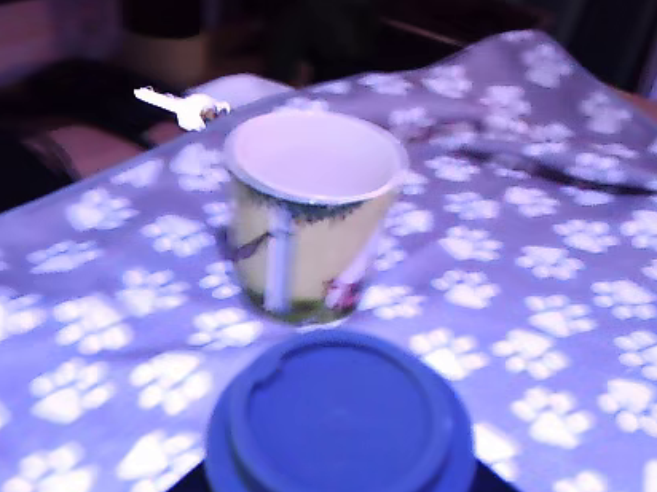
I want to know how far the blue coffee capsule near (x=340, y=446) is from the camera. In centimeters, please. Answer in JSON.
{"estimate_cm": 9.3}
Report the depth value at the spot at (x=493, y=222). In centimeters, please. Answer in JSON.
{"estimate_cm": 44.7}
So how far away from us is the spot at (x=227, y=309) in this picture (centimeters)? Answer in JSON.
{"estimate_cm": 35.8}
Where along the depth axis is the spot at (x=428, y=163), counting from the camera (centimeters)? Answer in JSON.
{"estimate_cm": 49.6}
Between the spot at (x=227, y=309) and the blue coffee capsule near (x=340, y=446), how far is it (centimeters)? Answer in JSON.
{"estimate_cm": 27.0}
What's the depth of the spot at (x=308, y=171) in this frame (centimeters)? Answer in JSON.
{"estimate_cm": 38.2}
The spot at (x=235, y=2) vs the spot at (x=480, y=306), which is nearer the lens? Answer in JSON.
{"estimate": "spot at (x=480, y=306)"}
